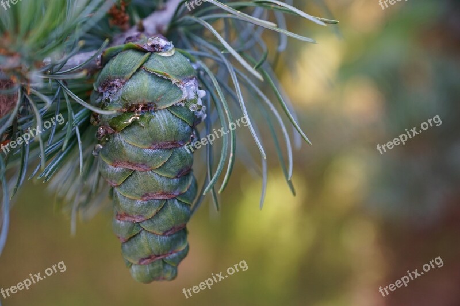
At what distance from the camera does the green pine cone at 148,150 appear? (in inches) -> About 7.1 in
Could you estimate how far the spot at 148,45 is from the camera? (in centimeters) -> About 18.1 cm
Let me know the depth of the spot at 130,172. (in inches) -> About 7.2 in
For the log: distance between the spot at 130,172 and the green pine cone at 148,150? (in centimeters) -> About 1.0 cm
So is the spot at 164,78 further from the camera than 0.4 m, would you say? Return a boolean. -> False
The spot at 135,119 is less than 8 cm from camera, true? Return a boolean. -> False
